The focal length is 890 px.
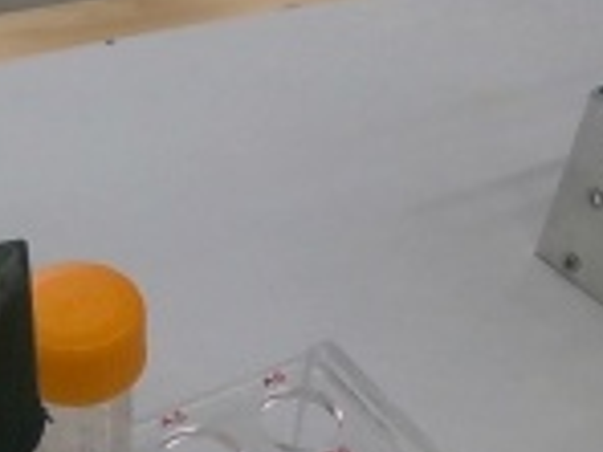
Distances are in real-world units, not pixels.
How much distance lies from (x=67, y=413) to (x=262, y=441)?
59mm

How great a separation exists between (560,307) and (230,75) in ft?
0.696

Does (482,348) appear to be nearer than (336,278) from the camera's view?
Yes

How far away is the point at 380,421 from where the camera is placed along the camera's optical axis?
184 millimetres

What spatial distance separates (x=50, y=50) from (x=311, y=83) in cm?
15.4

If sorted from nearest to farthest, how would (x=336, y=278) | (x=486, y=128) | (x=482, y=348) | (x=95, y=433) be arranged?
(x=95, y=433) < (x=482, y=348) < (x=336, y=278) < (x=486, y=128)

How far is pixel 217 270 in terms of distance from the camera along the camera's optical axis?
1.088 feet

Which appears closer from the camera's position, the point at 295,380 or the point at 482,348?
the point at 295,380

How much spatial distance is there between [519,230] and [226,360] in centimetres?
14.6

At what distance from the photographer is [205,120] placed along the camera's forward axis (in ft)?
1.384

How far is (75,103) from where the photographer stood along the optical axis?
1.381 feet

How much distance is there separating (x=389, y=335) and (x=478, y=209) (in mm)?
95

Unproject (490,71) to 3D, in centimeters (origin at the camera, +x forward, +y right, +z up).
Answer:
(49.7, 10.3, 8.4)

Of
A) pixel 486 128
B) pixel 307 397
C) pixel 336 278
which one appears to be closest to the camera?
pixel 307 397

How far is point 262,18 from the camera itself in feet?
1.716

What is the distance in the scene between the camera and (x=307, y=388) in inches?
7.50

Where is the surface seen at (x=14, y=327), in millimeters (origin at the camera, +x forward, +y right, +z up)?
(87, -29, -10)

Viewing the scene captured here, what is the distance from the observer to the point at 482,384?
29.7 cm

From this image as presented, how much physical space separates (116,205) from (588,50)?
309mm

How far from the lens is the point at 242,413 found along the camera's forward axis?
0.184 m

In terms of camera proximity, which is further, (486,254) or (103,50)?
(103,50)

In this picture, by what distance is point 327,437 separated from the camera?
18.1 cm

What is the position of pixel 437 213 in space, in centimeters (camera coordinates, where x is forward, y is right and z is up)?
(37.8, 5.7, 0.5)
